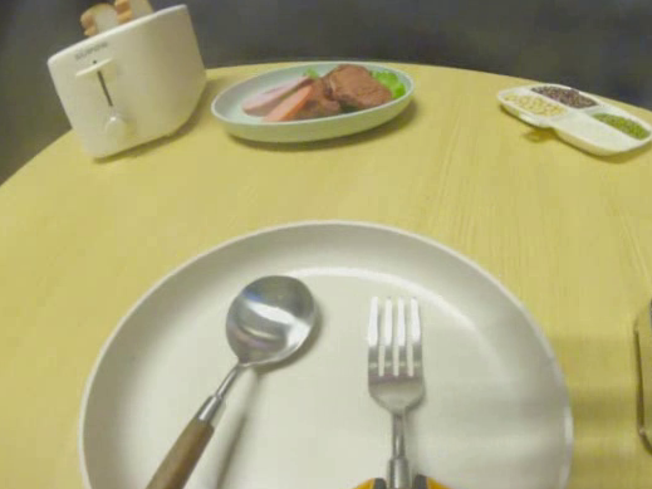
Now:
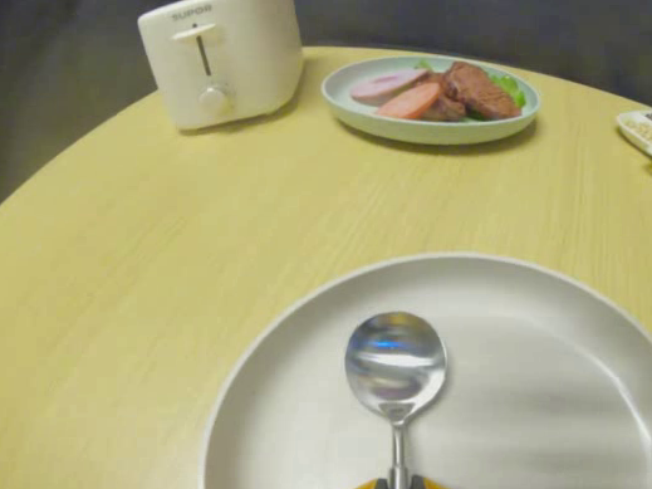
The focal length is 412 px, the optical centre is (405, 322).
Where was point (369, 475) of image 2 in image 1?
[233, 428]
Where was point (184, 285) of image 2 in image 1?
[94, 290]
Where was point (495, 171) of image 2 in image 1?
[369, 157]
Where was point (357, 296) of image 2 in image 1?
[218, 273]
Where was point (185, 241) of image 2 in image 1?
[96, 253]
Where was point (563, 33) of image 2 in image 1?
[450, 24]
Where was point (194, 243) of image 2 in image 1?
[103, 253]
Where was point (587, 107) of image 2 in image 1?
[468, 88]
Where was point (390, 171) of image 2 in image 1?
[268, 170]
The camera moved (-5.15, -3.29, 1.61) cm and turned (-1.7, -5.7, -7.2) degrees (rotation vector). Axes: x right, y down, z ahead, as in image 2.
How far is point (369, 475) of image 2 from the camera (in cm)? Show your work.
In image 1: (233, 428)
Lens distortion: too large to triangulate
Estimated depth ≈ 16.3 cm
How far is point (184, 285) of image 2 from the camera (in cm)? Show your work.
In image 1: (94, 290)
Lens distortion: too large to triangulate
Estimated depth ≈ 23.6 cm
